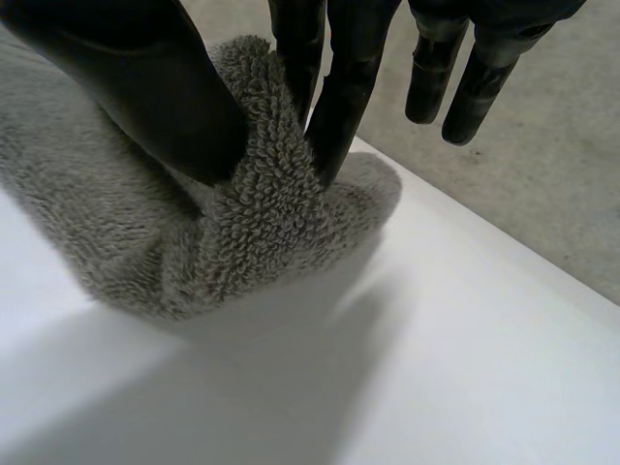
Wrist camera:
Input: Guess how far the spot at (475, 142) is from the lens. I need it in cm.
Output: Depth: 58.0 cm.
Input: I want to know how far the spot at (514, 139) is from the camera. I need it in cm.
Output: I'd say 55.3 cm.
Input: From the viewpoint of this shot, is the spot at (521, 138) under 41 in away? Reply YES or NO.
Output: YES
